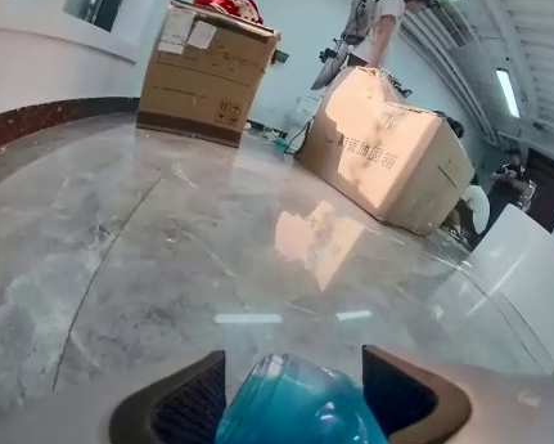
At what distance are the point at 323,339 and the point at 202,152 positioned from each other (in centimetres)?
65.4

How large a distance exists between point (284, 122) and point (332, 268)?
264.8 centimetres

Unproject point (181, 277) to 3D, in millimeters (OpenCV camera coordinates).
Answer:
(-100, 55, 186)

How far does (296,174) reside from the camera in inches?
33.43

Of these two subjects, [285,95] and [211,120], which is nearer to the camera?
[211,120]

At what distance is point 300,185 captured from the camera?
2.269 ft

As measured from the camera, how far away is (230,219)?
0.322 meters

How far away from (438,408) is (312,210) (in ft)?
1.632

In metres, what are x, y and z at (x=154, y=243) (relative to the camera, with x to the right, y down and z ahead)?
(-0.146, 0.022, 0.213)

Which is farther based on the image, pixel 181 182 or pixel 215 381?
pixel 181 182

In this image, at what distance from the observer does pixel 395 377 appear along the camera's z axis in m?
0.050

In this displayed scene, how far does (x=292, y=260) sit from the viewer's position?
0.920 ft

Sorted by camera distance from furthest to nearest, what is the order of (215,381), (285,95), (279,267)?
(285,95) > (279,267) > (215,381)

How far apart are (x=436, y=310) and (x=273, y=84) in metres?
2.782

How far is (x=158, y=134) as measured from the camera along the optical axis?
0.683m

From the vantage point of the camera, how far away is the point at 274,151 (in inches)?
48.74

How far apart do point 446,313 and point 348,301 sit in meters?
0.295

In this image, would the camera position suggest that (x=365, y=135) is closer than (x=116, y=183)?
No

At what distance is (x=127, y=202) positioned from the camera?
0.863 ft

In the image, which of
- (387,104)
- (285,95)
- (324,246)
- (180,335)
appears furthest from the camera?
(285,95)

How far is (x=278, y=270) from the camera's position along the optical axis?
0.250 meters

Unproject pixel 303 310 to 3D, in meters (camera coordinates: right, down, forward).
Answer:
(0.030, 0.100, 0.202)

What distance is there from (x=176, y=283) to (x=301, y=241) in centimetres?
22.2
